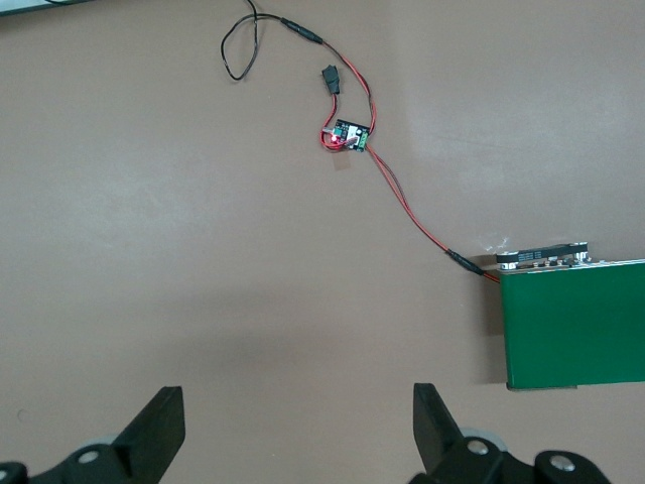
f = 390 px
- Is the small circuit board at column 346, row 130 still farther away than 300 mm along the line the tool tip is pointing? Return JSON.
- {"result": true}
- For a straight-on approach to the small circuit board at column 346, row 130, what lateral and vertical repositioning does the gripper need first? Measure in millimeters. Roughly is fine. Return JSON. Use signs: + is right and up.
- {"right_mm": 38, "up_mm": 191}
